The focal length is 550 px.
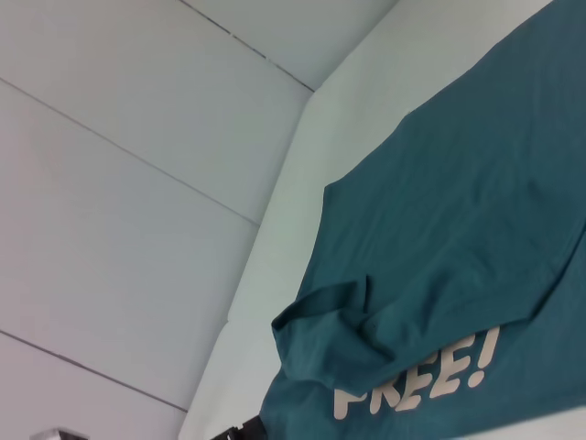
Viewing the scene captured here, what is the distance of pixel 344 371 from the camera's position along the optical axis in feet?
1.58

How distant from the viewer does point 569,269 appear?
360mm

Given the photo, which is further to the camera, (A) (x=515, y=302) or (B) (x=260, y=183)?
(B) (x=260, y=183)

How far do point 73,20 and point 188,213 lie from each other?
433 mm

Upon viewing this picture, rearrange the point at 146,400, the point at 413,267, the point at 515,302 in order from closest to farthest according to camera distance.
the point at 515,302
the point at 413,267
the point at 146,400

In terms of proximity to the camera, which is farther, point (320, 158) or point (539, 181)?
point (320, 158)

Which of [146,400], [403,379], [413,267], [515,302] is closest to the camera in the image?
[515,302]

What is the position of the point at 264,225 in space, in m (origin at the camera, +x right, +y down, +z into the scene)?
(-0.069, 0.007, 1.107)

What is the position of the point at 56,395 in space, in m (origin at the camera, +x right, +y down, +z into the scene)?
(-0.373, 0.266, 0.863)

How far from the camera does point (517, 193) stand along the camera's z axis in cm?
45.1

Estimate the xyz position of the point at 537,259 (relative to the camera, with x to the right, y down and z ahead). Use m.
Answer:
(0.167, 0.026, 0.391)

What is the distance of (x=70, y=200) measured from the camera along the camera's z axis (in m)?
0.97

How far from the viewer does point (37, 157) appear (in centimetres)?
97.1

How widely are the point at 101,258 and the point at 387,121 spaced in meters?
0.54

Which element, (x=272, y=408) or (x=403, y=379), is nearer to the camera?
(x=403, y=379)

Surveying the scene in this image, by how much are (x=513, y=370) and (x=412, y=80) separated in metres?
0.53

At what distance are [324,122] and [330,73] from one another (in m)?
0.22

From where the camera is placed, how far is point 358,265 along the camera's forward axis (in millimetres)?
640

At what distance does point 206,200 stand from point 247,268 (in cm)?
16.3

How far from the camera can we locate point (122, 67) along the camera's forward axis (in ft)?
3.62

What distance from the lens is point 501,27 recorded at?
24.97 inches

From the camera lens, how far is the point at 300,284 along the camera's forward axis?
754 mm

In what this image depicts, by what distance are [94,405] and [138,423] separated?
75mm
